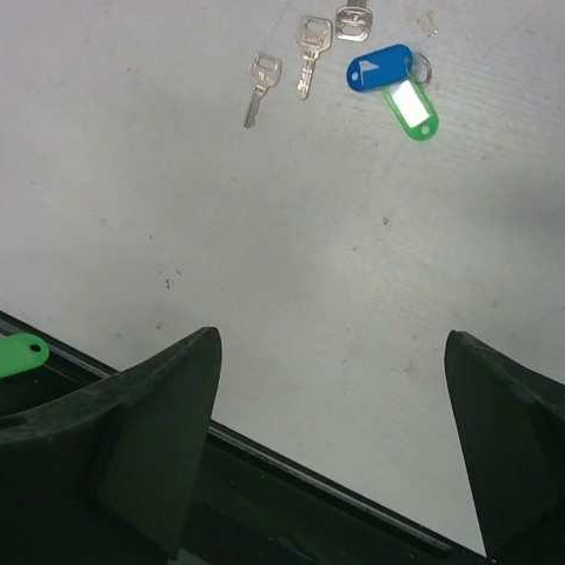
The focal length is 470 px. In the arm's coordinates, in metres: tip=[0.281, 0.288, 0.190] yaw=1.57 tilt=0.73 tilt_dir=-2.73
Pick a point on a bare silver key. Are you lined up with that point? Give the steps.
Bare silver key: pixel (352, 18)
Spot straight below the gripper: (427, 256)
Gap right in the picture ≈ -0.055 m
Gap up in the picture ≈ 0.155 m
Picture right, in the arm's axes = (cos(yaw), sin(yaw)) = (cos(1.57), sin(1.57)) = (0.001, 1.000)
Picture up, in the arm's axes = (-sin(yaw), cos(yaw)) = (-1.000, 0.001)
Move = gap right × picture right + gap up × picture up = -0.055 × (0.001, 1.000) + 0.155 × (-1.000, 0.001) = (-0.155, -0.055) m
Goal = tip + move = (0.281, 0.288) + (-0.155, -0.055) = (0.126, 0.233) m
Length of the move = √((-0.155)² + (-0.055)²) = 0.164 m
Lined up (within 0.02 m)? 0.164 ≥ 0.02, so no
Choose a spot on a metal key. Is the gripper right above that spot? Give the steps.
Metal key: pixel (266, 67)
Spot straight below the gripper: (427, 256)
Gap right in the picture ≈ -0.119 m
Gap up in the picture ≈ 0.129 m
Picture right, in the arm's axes = (cos(yaw), sin(yaw)) = (cos(1.57), sin(1.57)) = (0.001, 1.000)
Picture up, in the arm's axes = (-sin(yaw), cos(yaw)) = (-1.000, 0.001)
Move = gap right × picture right + gap up × picture up = -0.119 × (0.001, 1.000) + 0.129 × (-1.000, 0.001) = (-0.129, -0.119) m
Goal = tip + move = (0.281, 0.288) + (-0.129, -0.119) = (0.152, 0.169) m
Length of the move = √((-0.129)² + (-0.119)²) = 0.176 m
Lined up (within 0.02 m)? 0.176 ≥ 0.02, so no
